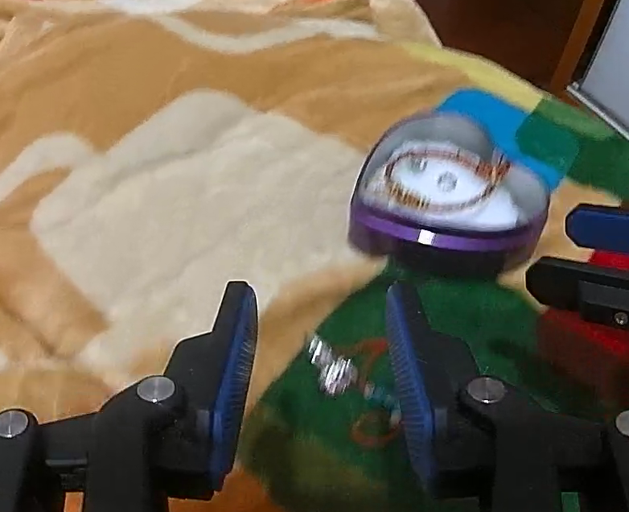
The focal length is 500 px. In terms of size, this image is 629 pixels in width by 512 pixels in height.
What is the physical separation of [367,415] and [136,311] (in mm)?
117

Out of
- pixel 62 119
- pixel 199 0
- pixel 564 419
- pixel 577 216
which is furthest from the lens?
pixel 199 0

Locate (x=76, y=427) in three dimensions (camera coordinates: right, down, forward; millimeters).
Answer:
(-43, 33, 79)

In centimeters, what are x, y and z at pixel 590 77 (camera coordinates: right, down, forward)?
(75.5, -45.7, 112.7)

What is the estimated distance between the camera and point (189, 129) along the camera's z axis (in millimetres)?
294

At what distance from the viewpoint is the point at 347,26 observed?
0.442 metres

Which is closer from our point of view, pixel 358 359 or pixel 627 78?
pixel 358 359

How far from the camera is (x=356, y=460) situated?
18.8 cm

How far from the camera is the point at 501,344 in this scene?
22.0cm

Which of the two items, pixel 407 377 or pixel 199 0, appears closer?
pixel 407 377

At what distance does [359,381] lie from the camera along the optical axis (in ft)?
0.688

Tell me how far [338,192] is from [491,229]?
95 mm

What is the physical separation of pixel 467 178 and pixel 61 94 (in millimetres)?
259

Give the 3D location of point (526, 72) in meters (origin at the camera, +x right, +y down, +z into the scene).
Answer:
(0.678, -0.563, 1.386)

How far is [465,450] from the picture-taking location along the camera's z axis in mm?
74

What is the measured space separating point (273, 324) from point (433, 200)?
105 millimetres

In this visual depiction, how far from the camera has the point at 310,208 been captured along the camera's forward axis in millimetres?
271

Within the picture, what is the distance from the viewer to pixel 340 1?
19.00 inches

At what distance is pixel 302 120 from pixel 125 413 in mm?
260

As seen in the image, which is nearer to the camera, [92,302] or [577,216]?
[577,216]

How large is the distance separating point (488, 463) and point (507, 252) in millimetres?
173

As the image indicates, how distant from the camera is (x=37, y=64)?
0.935 feet

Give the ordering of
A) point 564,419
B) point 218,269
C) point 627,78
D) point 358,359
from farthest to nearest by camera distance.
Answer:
point 627,78
point 218,269
point 358,359
point 564,419
